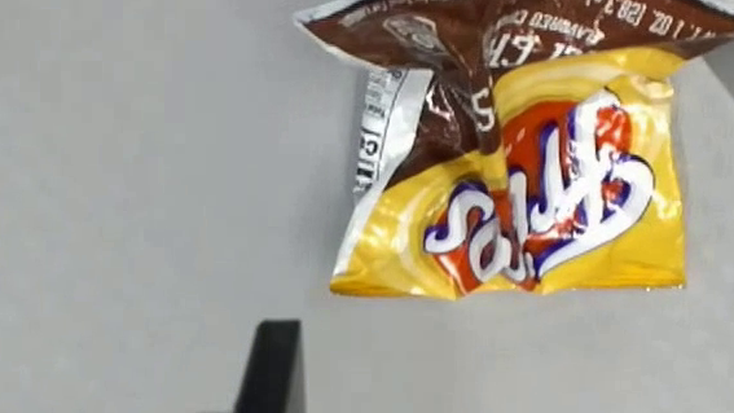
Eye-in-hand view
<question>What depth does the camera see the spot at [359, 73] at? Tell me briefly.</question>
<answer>Around 29.4 cm.</answer>
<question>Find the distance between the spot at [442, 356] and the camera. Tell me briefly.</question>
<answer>Close to 31.6 cm.</answer>
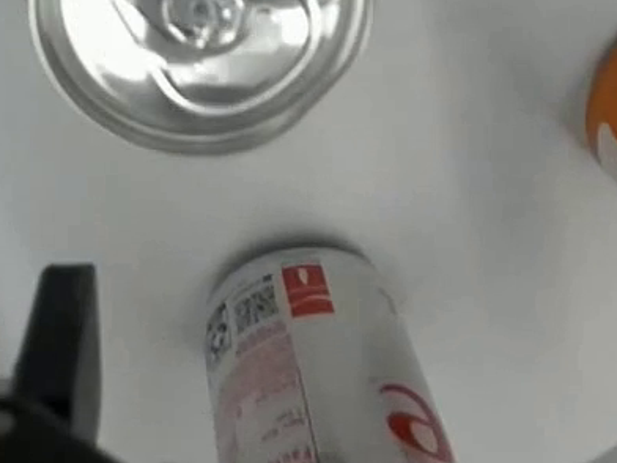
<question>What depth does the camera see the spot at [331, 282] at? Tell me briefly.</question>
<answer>Around 31.0 cm.</answer>
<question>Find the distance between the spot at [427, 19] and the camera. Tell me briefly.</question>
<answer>Close to 29.8 cm.</answer>
